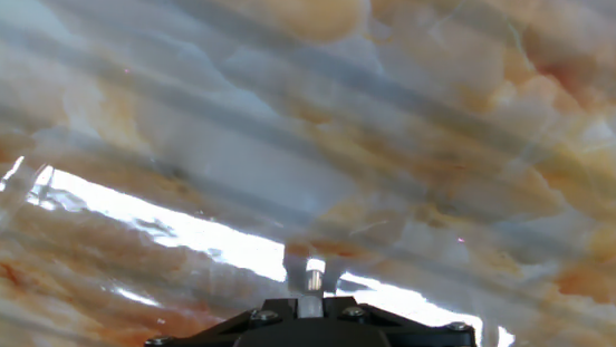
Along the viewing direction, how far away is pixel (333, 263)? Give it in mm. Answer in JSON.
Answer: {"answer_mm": 265}
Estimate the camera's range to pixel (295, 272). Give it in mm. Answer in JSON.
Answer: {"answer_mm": 272}
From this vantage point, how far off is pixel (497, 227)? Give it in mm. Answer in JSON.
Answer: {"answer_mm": 241}
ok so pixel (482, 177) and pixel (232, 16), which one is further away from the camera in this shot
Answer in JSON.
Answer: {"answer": "pixel (482, 177)"}
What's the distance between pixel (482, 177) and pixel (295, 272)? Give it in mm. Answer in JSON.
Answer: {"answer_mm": 110}
